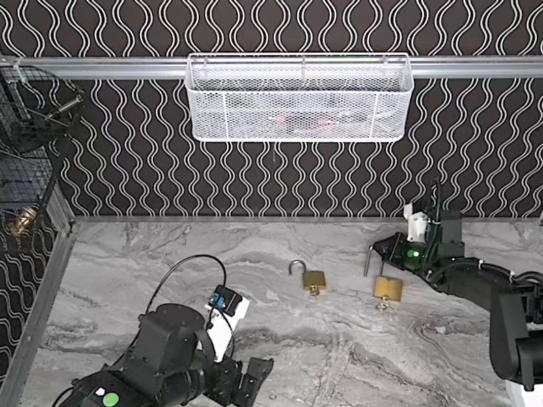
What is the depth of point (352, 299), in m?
1.089
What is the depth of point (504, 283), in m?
0.722
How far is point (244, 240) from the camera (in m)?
1.196
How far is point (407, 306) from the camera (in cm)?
106.9
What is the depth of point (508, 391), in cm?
68.3
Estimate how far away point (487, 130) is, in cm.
109.0
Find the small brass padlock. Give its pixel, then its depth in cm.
(313, 281), 111.0 cm
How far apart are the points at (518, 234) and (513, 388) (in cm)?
62.4
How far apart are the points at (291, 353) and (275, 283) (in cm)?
17.7
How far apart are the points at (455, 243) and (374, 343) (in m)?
0.252
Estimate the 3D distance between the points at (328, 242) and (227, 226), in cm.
24.4
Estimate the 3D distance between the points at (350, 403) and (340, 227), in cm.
44.9
